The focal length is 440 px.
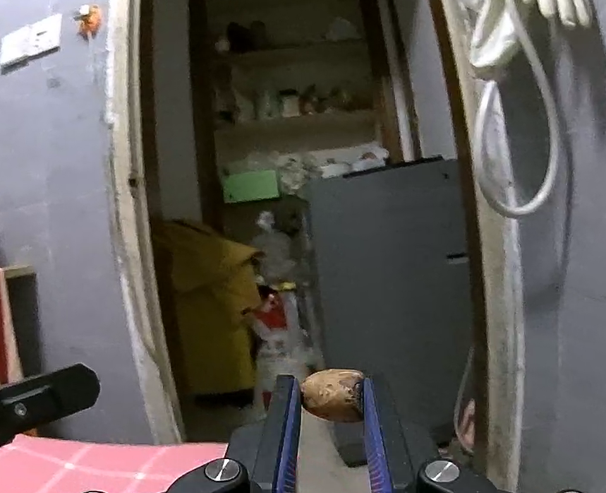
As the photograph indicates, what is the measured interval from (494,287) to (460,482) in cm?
81.3

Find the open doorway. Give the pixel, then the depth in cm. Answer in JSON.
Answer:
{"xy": [286, 157], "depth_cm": 206.4}

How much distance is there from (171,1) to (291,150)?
42.46 inches

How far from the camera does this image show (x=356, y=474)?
116.4 cm

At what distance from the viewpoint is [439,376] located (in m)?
1.159

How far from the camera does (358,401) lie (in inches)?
4.49

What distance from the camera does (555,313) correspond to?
76.3 centimetres

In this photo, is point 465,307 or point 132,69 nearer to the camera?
point 132,69

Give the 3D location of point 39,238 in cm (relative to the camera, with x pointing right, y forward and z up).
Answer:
(-54.7, 78.1, 2.5)

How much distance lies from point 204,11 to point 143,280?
178.2 cm

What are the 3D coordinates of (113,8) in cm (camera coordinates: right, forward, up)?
(-41.1, 77.0, 51.6)

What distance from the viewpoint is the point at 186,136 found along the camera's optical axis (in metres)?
2.001

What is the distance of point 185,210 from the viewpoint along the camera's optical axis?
6.580ft

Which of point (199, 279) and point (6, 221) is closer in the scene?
point (6, 221)

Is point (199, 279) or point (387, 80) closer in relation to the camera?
point (199, 279)

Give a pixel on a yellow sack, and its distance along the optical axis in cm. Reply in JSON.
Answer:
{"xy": [209, 299], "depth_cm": 171.9}

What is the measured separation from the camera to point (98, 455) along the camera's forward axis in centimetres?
44.6

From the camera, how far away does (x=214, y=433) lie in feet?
5.032

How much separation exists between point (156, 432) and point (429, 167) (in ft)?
3.149
